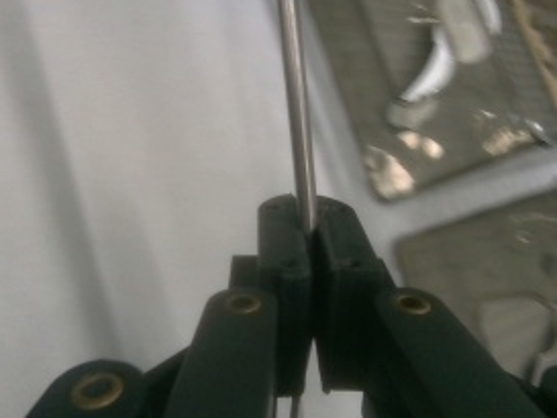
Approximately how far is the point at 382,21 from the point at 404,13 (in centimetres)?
2.8

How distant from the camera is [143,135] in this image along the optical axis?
15.3 centimetres

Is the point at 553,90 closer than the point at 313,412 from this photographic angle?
No

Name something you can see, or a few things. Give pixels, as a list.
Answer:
- rod (294,111)

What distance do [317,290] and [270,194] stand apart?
100 mm

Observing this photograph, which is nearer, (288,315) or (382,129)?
(288,315)

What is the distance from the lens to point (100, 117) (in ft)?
0.479

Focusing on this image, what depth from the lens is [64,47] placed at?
14.5 cm

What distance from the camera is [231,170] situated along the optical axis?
0.171 m

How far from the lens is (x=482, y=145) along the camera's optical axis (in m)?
0.279

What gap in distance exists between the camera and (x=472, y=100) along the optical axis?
0.289 meters

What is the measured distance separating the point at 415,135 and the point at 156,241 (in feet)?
0.447

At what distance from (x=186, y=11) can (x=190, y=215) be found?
0.088 metres

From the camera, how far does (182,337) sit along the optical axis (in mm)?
141

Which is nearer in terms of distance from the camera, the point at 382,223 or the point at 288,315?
the point at 288,315

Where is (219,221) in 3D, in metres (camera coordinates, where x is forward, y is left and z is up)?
(0.161, 0.022, -0.004)

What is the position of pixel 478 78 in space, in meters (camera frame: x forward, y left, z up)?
(0.304, -0.135, 0.089)

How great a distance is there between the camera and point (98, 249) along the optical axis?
13.4cm
